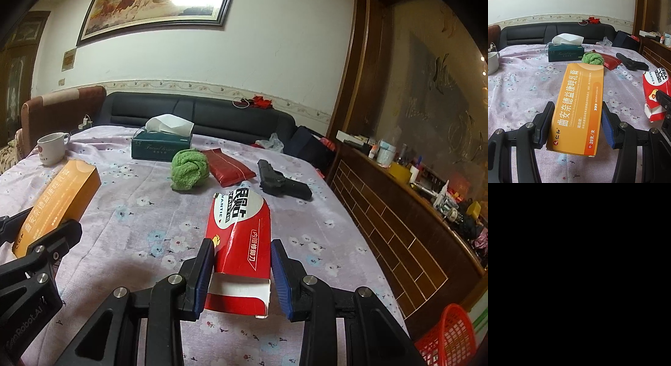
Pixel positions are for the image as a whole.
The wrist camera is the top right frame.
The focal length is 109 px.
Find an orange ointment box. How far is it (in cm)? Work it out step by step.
Position in the image: (577, 108)
Endpoints: (555, 105), (601, 112)
Span in the image = sqrt((601 - 555)**2 + (112 - 105)**2) = 47 px
True span ~ 4.5 cm
Depth = focal length * true span / span in the image = 109 * 4.5 / 47 = 10.4 cm
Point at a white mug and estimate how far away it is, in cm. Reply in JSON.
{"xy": [489, 62], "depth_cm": 28.4}
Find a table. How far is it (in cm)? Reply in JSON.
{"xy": [489, 99], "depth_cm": 20.2}
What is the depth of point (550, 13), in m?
1.434
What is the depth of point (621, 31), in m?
1.208
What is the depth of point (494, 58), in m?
0.301
